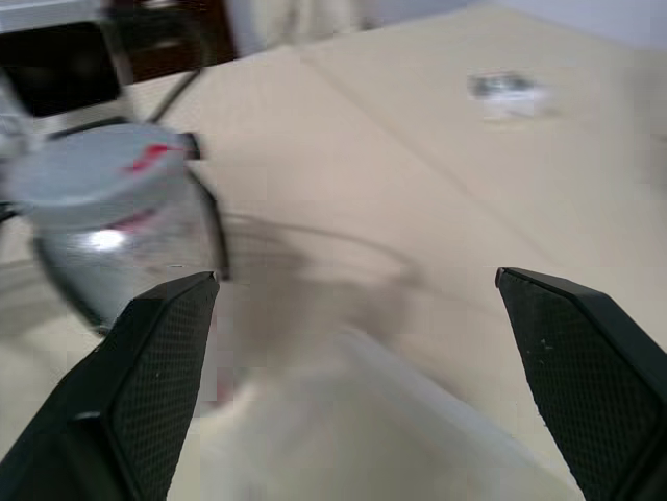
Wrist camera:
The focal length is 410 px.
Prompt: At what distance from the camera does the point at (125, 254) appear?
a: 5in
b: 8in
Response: a

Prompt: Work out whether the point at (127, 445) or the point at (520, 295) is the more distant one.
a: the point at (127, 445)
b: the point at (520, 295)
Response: b

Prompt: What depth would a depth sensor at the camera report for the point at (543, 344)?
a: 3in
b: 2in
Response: a

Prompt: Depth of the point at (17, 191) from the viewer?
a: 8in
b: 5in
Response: b

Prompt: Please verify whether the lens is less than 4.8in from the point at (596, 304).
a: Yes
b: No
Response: a

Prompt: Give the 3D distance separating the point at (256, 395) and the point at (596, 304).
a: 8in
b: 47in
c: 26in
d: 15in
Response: a

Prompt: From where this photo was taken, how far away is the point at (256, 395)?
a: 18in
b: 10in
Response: b

